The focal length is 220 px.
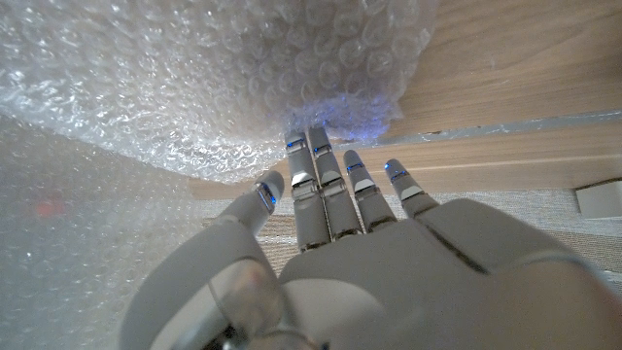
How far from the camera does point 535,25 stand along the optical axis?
0.089 metres

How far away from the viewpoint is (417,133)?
7.16 inches

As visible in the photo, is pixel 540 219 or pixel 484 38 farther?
pixel 540 219

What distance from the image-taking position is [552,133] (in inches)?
6.98

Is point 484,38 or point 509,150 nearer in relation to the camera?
point 484,38

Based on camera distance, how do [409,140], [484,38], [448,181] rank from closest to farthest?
1. [484,38]
2. [409,140]
3. [448,181]

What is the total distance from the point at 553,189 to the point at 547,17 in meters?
0.420

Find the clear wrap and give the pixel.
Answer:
[194, 87]

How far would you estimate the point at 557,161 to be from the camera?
0.781 feet

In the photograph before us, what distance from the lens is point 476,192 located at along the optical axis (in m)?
0.393

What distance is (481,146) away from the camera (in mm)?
204

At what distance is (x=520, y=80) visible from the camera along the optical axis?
4.65 inches

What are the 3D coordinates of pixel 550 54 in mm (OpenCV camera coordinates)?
(115, -55, 102)

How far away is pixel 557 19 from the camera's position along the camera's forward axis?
86 mm

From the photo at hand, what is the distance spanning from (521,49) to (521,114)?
0.239 feet

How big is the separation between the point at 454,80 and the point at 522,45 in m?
0.027

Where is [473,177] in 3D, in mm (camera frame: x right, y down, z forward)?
(235, -4, 303)
